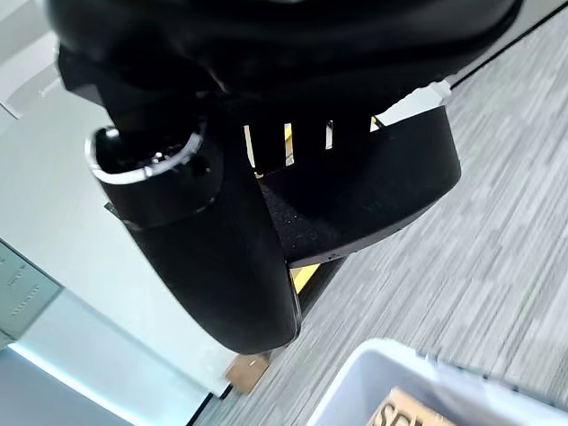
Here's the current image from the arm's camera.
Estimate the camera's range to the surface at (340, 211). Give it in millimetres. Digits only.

88

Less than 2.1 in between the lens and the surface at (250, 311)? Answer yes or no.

No

